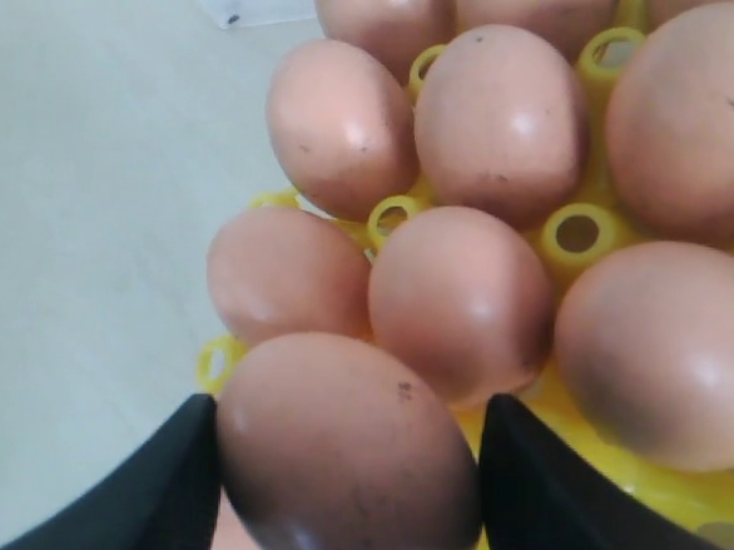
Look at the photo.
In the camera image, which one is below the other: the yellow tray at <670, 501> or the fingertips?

the yellow tray at <670, 501>

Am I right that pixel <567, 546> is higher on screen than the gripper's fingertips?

no

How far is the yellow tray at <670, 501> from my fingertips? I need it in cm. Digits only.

6.8

